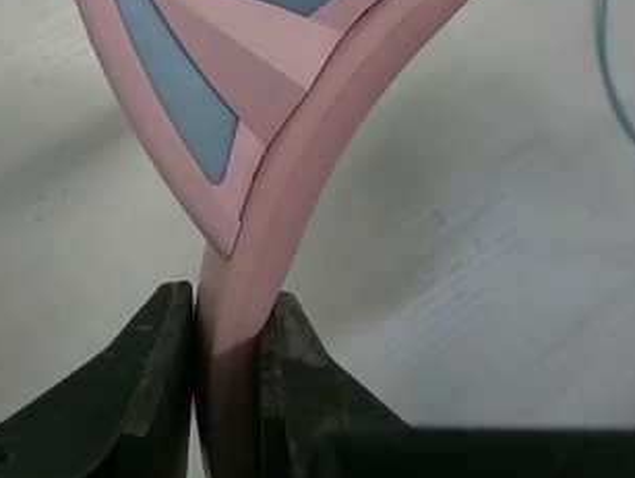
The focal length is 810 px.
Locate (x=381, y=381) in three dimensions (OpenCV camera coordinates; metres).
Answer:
(0.023, 0.053, 0.309)

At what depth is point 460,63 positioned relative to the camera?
0.986 feet

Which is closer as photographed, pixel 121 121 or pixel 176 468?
pixel 176 468

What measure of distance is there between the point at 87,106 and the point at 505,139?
15.6 centimetres

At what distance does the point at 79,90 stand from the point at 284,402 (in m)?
0.191

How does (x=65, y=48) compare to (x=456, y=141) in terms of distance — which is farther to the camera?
(x=456, y=141)

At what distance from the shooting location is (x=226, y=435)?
0.124 metres

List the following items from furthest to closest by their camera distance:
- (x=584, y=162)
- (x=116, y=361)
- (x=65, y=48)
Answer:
(x=584, y=162), (x=65, y=48), (x=116, y=361)

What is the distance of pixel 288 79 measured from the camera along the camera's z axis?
117 mm

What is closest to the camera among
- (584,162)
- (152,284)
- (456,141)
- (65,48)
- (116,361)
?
(116,361)

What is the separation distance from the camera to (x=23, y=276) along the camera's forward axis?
0.843ft

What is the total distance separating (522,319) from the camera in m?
0.327

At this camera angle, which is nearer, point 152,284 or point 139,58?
point 139,58

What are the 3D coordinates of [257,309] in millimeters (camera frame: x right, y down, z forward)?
(-9, 10, 121)

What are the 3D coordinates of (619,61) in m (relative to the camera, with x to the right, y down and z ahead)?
(0.119, -0.071, 0.324)

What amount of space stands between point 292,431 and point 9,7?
0.208m

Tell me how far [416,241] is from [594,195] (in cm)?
8.0

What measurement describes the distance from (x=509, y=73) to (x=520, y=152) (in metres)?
0.030

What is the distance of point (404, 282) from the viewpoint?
306mm

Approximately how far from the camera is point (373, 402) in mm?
93

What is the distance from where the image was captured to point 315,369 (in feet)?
0.335

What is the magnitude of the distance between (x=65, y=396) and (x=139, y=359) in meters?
0.015

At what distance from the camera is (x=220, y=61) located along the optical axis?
11.4 cm
